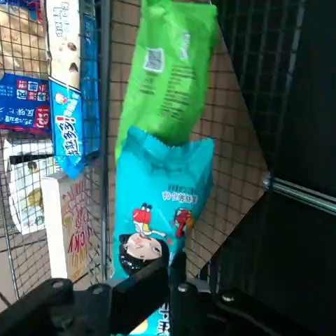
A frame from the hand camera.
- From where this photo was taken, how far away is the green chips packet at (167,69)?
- 17.8 cm
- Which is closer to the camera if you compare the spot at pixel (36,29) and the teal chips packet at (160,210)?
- the teal chips packet at (160,210)
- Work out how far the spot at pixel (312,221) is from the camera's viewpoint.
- 80.7 cm
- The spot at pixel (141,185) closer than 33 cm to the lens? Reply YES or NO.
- YES
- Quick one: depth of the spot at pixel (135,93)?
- 19.0 cm
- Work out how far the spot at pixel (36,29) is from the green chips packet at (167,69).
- 33.8 cm
